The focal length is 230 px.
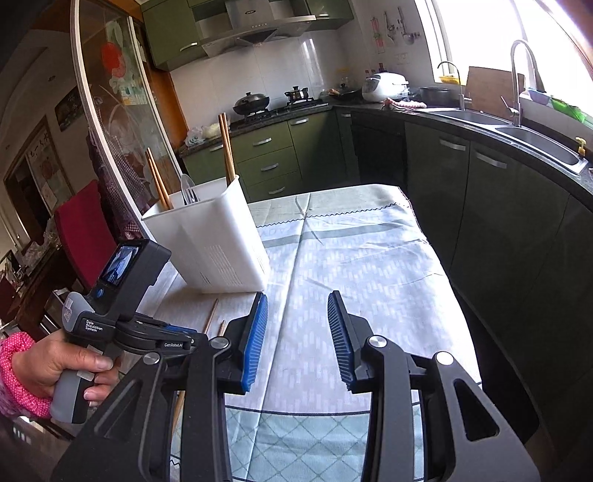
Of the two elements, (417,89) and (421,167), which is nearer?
(421,167)

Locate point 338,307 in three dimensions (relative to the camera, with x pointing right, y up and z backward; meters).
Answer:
(0.021, -0.030, -0.105)

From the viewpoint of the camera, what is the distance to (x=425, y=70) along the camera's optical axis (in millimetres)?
1019

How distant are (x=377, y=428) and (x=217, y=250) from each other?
0.882 feet

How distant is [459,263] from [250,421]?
3.341 ft

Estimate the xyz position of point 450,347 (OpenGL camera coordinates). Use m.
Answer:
(0.168, -0.111, -0.187)

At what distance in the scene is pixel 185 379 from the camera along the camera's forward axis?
62 millimetres

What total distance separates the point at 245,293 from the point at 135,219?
86.6 cm

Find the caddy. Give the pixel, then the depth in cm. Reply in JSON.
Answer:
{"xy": [219, 244], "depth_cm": 27.1}

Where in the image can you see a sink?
(537,136)

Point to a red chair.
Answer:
(85,230)

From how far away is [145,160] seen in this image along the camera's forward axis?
1.046 m

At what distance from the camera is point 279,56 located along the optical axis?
1.657 m

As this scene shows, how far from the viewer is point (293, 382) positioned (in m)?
0.211

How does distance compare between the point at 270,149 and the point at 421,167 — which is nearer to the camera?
the point at 421,167

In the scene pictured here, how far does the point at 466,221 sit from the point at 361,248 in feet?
2.253

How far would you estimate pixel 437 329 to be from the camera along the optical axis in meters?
0.209

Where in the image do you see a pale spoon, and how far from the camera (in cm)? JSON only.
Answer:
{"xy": [189, 191], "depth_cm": 29.4}

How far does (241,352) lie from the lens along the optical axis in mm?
74

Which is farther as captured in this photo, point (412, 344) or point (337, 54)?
point (337, 54)

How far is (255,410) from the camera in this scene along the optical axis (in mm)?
191
